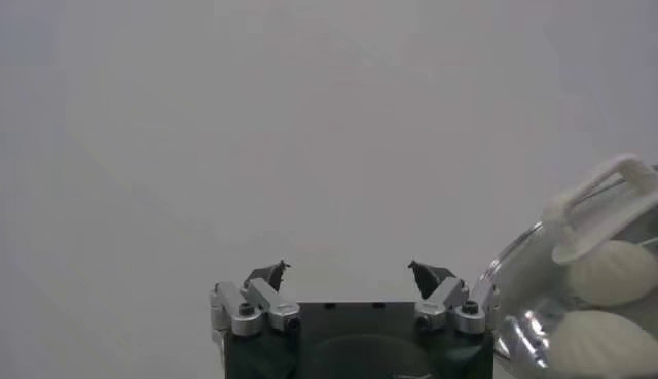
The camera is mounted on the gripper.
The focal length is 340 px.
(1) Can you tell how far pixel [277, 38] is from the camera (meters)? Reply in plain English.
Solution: 0.556 m.
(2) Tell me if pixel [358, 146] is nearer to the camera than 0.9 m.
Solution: yes
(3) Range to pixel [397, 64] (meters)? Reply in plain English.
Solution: I'd say 0.558 m.
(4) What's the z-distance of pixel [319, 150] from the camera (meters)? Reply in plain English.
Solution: Close to 0.564 m.
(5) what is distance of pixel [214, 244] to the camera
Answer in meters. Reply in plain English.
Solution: Close to 0.551 m.
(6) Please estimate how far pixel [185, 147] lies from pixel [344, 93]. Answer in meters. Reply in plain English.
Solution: Best guess: 0.277 m.
